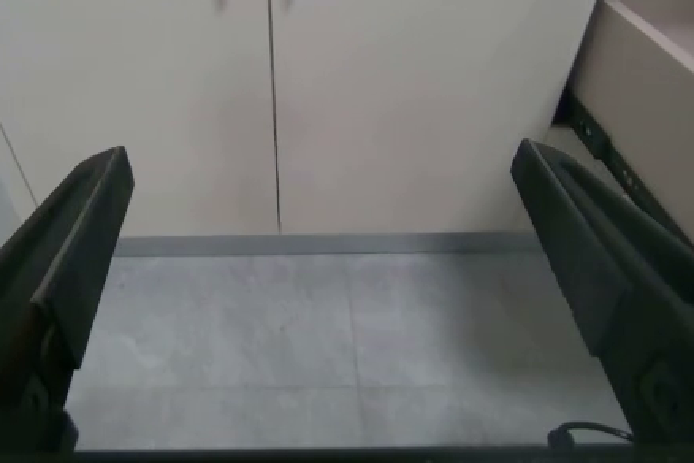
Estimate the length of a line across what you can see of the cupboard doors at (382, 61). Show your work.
Physical size ~ 40.2 cm
Opposite edges: (273, 61), (572, 61)
Size in pixels = 572 - 273 = 299 px
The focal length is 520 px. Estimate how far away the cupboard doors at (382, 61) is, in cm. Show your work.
Depth = focal length * physical size / size in pixels = 520 * 40.2 / 299 = 69.9 cm
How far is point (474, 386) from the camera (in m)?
0.835
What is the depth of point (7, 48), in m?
0.675
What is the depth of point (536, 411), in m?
0.805
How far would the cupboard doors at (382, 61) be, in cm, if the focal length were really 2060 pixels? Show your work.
Depth = focal length * physical size / size in pixels = 2060 * 40.2 / 299 = 277.0 cm
